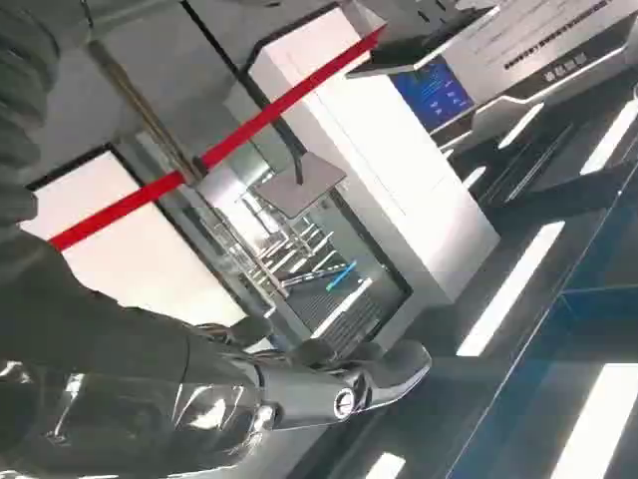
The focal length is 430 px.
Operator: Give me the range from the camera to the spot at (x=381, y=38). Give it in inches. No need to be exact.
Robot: Close to 59 inches.
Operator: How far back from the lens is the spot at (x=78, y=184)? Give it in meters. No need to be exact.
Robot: Its depth is about 3.16 meters.
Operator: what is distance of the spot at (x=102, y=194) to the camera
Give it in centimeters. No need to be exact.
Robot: The camera is 320 centimeters from the spot at (x=102, y=194).
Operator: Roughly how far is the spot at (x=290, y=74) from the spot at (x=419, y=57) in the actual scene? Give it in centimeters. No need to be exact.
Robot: That's roughly 209 centimeters.
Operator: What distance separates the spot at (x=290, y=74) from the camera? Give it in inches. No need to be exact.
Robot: About 126 inches from the camera.
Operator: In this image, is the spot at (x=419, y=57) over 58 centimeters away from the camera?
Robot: yes
